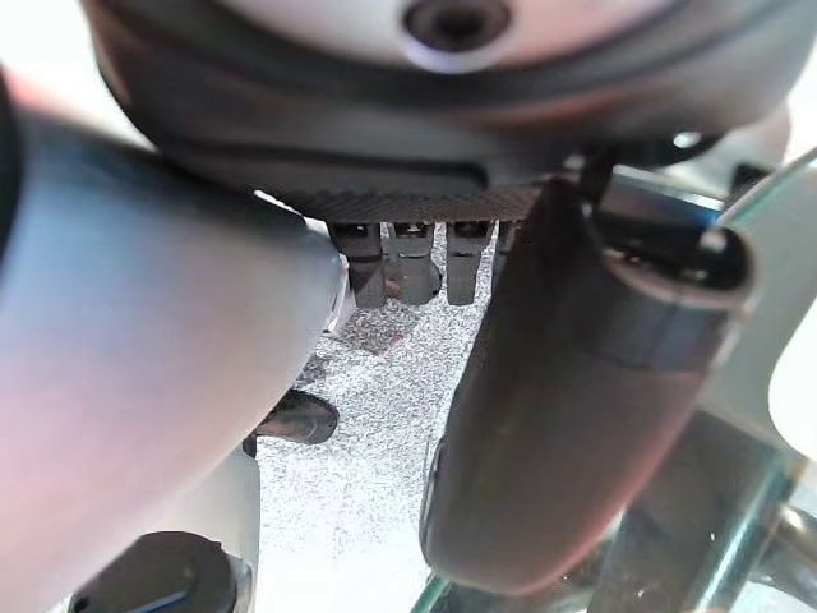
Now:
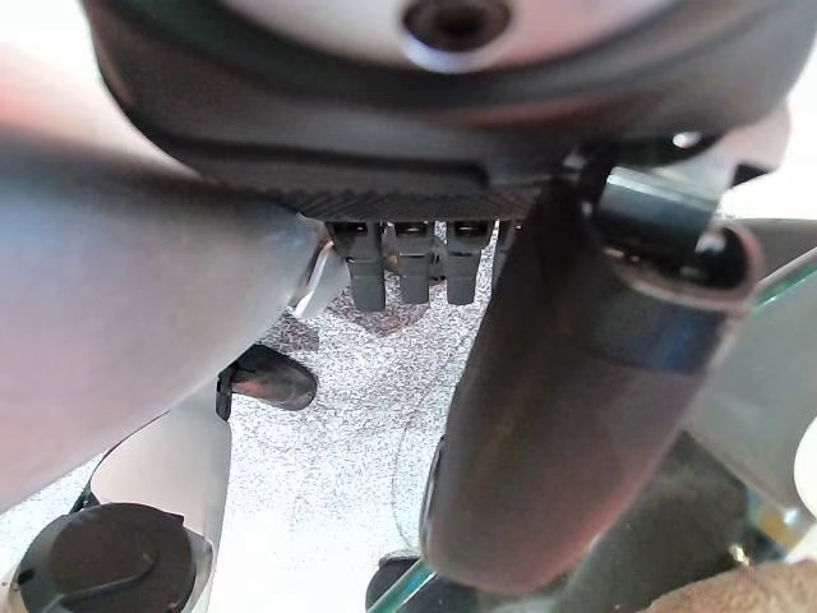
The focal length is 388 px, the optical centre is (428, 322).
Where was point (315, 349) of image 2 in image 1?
[329, 380]
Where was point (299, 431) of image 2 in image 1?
[326, 462]
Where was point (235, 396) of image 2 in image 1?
[260, 439]
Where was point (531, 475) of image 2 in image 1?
on the gripper
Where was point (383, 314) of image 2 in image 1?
[386, 333]
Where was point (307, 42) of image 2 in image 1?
on the gripper
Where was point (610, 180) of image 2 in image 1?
moved
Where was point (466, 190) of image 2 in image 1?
on the gripper
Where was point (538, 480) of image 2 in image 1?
on the gripper
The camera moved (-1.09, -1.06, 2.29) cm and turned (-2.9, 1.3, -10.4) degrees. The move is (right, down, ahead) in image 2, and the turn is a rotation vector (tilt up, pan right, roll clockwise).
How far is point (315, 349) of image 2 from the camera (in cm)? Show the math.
Match in image 1: (329, 380)
Lens distortion: small
With the camera's turn undone = (329, 380) rotated by (2.9, -1.3, 10.4) degrees = (313, 341)
Disparity in y = 341 - 349 = -8 px, too small to triangulate
Depth ≈ 55.8 cm
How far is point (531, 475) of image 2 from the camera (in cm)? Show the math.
Match in image 1: it moves with the camera, so can't triangulate
Depth ≈ 7.2 cm
